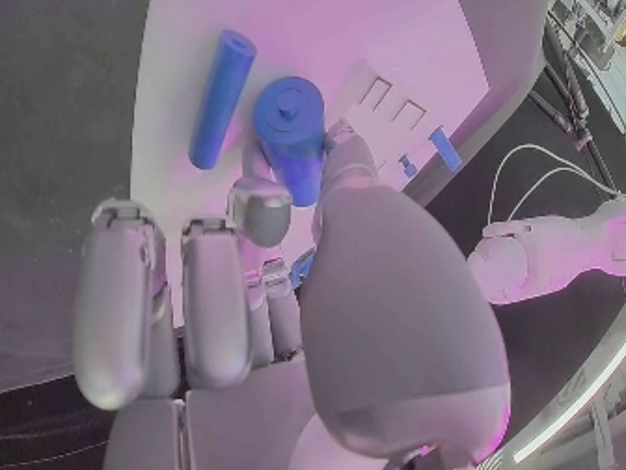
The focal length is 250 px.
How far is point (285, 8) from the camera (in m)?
0.089
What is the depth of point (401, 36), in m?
0.135
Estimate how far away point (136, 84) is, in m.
0.077
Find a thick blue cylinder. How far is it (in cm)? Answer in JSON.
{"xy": [231, 62], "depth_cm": 7.8}
